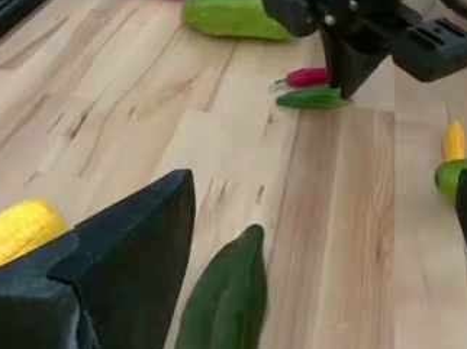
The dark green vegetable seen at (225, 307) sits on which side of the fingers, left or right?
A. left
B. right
A
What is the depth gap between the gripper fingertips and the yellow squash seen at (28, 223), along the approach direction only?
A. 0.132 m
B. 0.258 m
A
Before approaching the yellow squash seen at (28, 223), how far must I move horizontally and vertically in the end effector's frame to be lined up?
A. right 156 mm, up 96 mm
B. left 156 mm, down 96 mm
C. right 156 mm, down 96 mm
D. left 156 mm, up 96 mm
B
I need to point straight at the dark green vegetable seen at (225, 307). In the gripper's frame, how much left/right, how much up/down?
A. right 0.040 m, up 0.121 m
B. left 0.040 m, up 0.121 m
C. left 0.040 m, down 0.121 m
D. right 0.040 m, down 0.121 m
C
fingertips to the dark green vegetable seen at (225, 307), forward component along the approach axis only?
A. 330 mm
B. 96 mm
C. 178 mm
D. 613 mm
B
